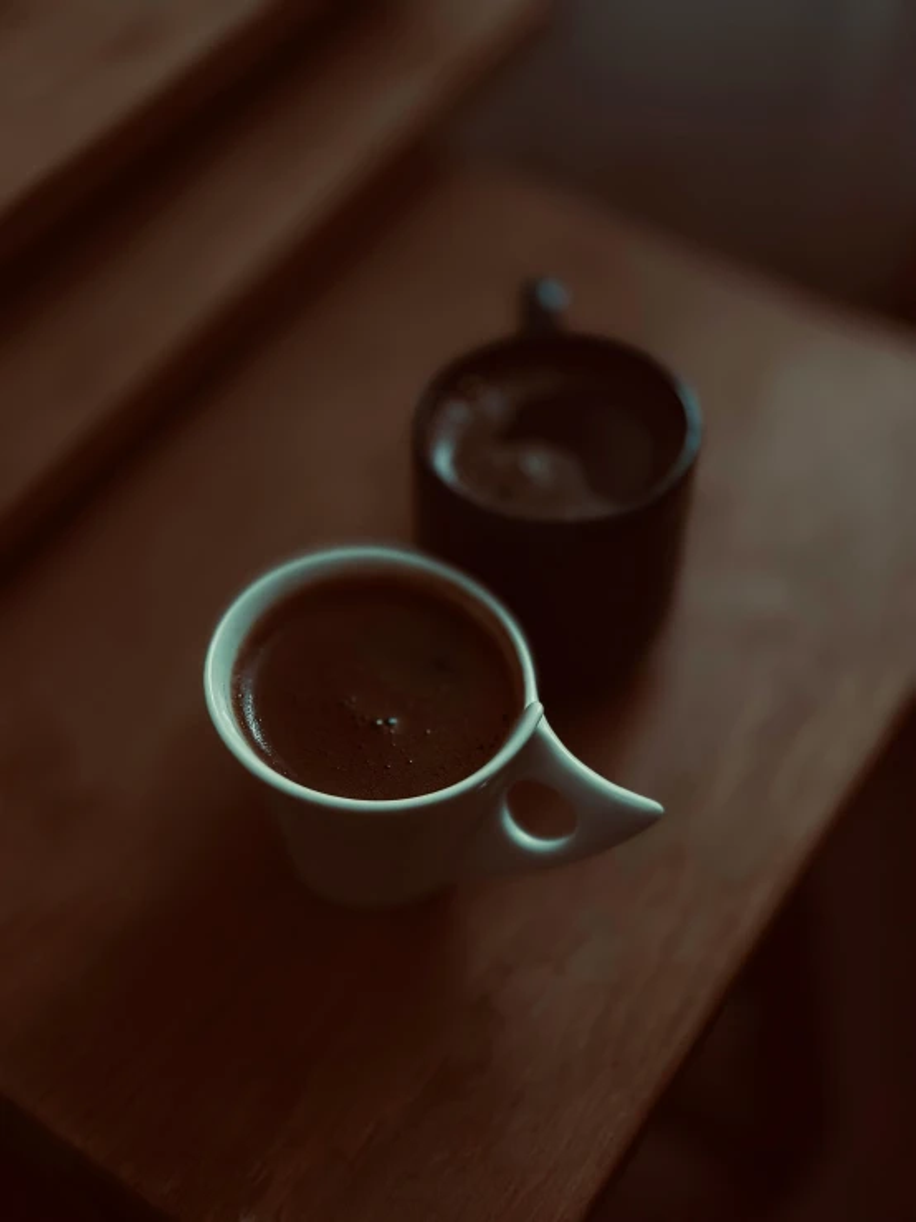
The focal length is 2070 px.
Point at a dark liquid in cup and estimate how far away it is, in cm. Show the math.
Location: (376, 688)
Edge pixels: (233, 678), (521, 698)
Size in pixels = √((521 − 233)² + (698 − 678)²) = 289 px
True size ≈ 7.1 cm
Depth = focal length × true size ÷ size in pixels = 2070 × 7.1 ÷ 289 = 50.9 cm
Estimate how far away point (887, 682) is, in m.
0.580
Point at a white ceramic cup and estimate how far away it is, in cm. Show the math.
Location: (438, 817)
Edge pixels: (217, 629), (574, 860)
Size in pixels = √((574 − 217)² + (860 − 629)²) = 425 px
True size ≈ 10.2 cm
Depth = focal length × true size ÷ size in pixels = 2070 × 10.2 ÷ 425 = 49.7 cm
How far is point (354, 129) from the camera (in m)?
0.676
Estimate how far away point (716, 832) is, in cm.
54.8
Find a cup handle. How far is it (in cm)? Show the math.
Location: (577, 789)
Edge pixels: (472, 842), (647, 797)
Size in pixels = √((647 − 472)² + (842 − 797)²) = 181 px
True size ≈ 4.2 cm
Depth = focal length × true size ÷ size in pixels = 2070 × 4.2 ÷ 181 = 48.0 cm
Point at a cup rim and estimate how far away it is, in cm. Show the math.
Location: (329, 564)
Edge pixels: (210, 644), (534, 693)
Size in pixels = √((534 − 210)² + (693 − 644)²) = 328 px
True size ≈ 8.1 cm
Depth = focal length × true size ÷ size in pixels = 2070 × 8.1 ÷ 328 = 51.1 cm
